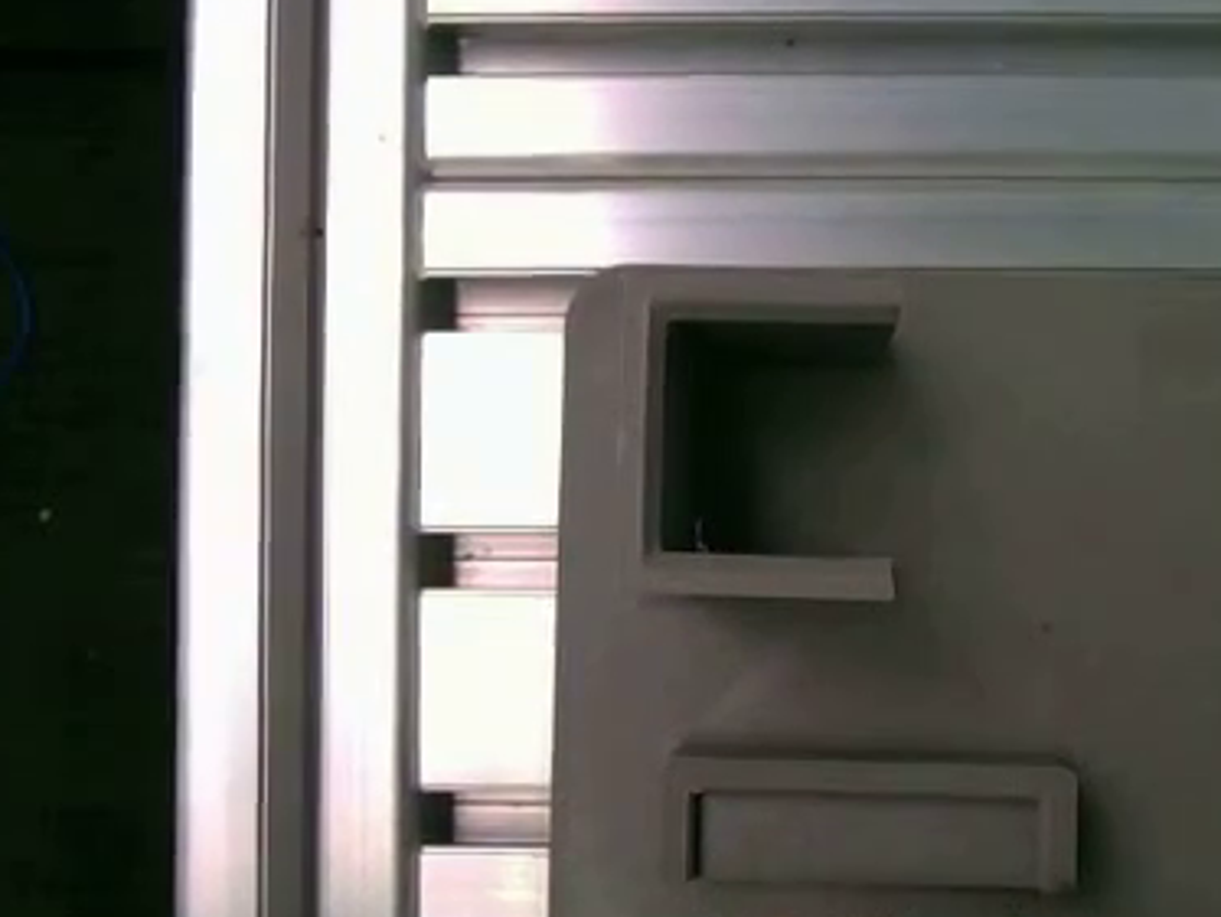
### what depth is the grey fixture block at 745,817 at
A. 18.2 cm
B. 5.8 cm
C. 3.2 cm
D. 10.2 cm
A

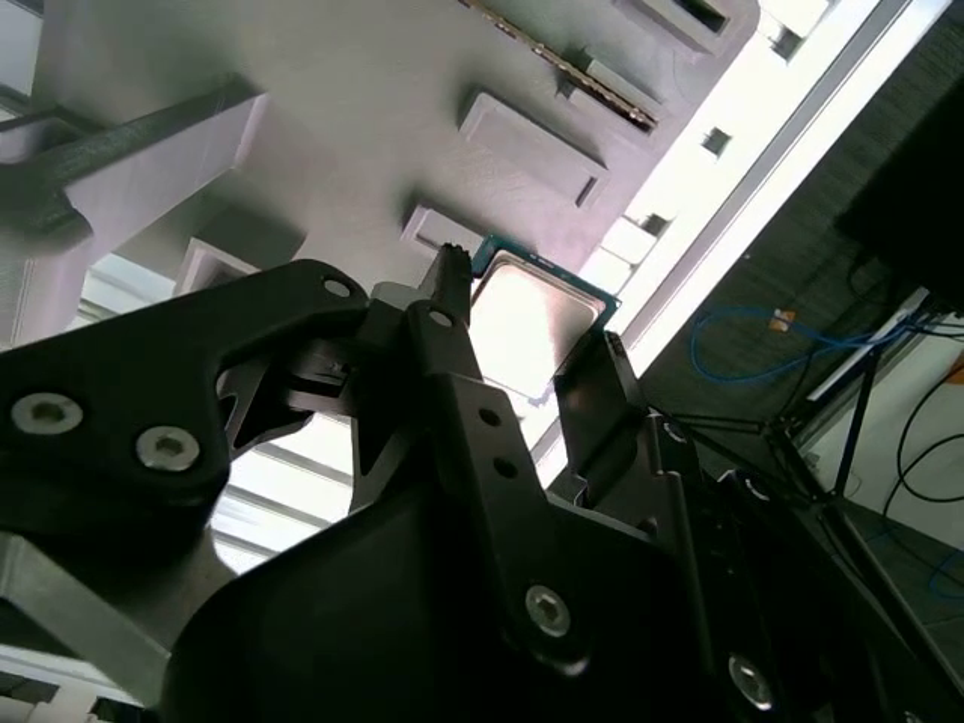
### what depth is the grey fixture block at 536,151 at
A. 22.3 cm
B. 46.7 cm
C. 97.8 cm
A

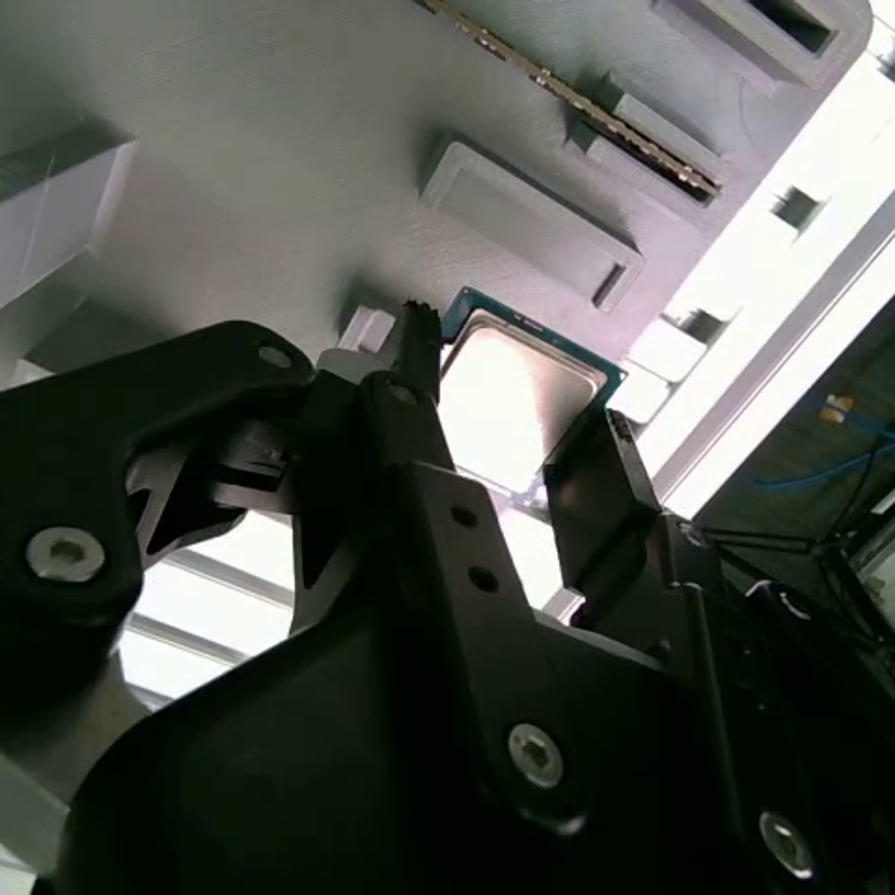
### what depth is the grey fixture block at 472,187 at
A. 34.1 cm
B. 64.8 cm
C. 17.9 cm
C

